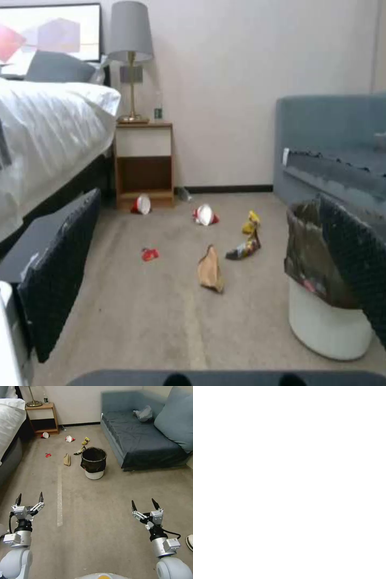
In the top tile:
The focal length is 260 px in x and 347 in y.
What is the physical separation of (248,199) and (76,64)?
4.340ft

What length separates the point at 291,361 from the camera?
25.16 inches

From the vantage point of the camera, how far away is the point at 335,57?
6.433ft

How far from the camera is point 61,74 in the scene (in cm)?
145.8

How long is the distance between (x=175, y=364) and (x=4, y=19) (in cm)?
197.2

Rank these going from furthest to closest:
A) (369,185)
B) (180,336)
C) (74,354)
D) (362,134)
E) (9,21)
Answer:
1. (362,134)
2. (9,21)
3. (369,185)
4. (180,336)
5. (74,354)

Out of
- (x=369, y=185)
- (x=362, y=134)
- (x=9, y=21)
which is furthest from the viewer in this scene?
(x=362, y=134)

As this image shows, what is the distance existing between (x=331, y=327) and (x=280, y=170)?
1.347m

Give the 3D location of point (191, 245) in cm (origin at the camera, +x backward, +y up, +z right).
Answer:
(-121.8, -18.4, -0.6)

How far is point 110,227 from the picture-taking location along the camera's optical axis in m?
1.396

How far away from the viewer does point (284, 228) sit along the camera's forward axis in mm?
1440

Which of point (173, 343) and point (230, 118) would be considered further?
point (230, 118)

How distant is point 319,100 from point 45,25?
188.2cm

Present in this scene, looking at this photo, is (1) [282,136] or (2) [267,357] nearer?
(2) [267,357]

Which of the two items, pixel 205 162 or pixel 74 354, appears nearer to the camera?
pixel 74 354

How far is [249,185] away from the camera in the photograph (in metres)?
2.072

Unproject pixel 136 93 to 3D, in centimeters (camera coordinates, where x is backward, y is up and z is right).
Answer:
(-185.6, 53.4, -40.3)

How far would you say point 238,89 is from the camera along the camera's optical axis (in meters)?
1.925

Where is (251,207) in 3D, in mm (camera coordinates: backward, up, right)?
(-1755, -71, 381)

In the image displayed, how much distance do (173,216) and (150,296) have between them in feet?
2.325

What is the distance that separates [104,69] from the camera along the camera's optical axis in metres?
1.777

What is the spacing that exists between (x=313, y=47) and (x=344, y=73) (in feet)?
0.949

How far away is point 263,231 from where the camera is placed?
4.589 ft
